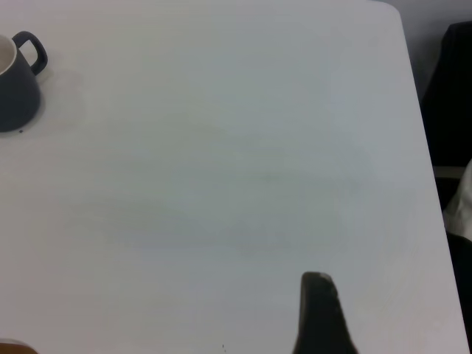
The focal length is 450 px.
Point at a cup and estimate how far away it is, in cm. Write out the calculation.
Position in the image: (20, 96)
Opposite edges: (23, 32), (23, 125)
Size in pixels = 125 - 32 = 93 px
Actual size: about 10.8 cm
Depth = focal length * actual size / size in pixels = 450 * 10.8 / 93 = 52.3 cm
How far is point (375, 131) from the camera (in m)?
0.585
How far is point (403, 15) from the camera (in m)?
0.797
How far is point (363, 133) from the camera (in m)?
0.583
